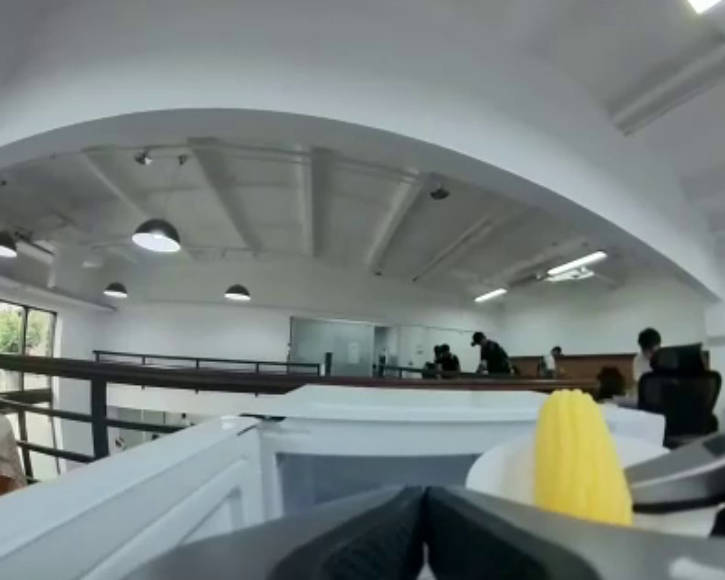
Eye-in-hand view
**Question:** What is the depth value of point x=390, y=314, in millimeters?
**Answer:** 5081 mm

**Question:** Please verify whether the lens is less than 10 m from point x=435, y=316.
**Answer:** Yes

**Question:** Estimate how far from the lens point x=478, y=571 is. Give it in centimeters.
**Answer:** 5.2 cm

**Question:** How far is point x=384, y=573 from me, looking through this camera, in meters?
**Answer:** 0.061 m

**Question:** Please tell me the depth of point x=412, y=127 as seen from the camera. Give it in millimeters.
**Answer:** 1351 mm

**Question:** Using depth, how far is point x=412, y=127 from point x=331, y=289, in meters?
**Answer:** 3.920 m

